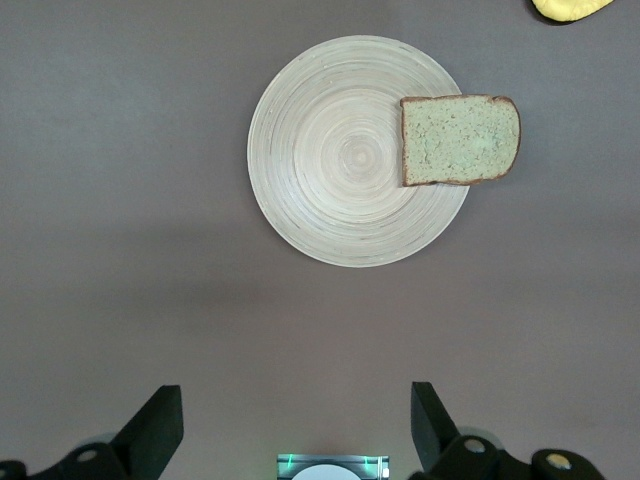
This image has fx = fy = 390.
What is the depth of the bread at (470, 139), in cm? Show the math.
True size ≈ 14.1 cm
Edges: (403, 141), (519, 138)
Apparent size = √((519 - 403)² + (141 - 138)²) = 116 px
Depth = focal length · true size / apparent size = 390 · 14.1 / 116 = 47.4 cm
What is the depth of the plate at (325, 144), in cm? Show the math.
True size ≈ 30.0 cm
Edges: (346, 37), (365, 266)
Apparent size = √((365 - 346)² + (266 - 37)²) = 230 px
Depth = focal length · true size / apparent size = 390 · 30.0 / 230 = 50.9 cm
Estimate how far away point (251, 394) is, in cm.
64.3
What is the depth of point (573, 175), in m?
0.55
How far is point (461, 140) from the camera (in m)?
0.49
